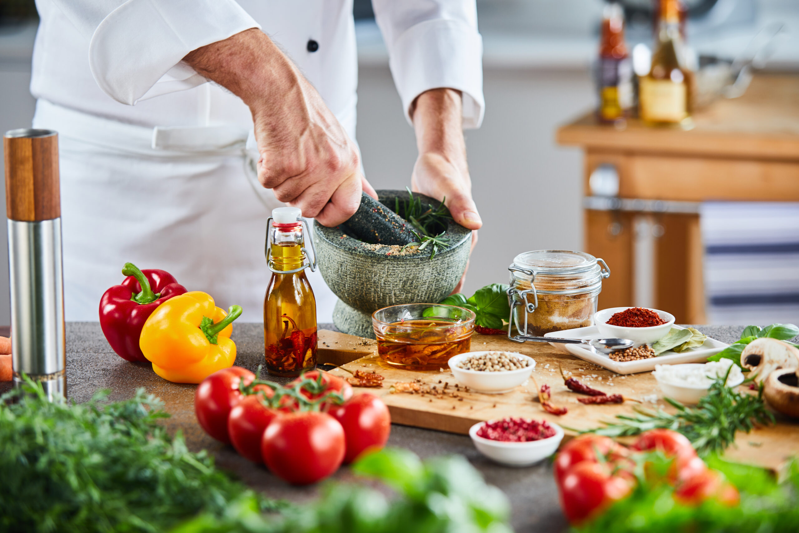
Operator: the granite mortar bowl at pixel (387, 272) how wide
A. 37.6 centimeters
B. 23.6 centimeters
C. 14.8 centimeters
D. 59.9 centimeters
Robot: C
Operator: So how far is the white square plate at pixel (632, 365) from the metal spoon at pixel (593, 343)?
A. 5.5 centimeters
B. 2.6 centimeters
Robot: A
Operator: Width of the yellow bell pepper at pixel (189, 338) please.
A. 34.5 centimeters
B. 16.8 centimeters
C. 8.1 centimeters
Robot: C
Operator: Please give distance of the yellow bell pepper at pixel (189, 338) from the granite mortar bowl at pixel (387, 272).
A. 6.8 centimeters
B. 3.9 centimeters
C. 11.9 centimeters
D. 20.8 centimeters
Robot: D
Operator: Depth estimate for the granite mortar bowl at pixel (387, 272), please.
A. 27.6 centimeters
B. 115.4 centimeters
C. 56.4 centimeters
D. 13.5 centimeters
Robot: B
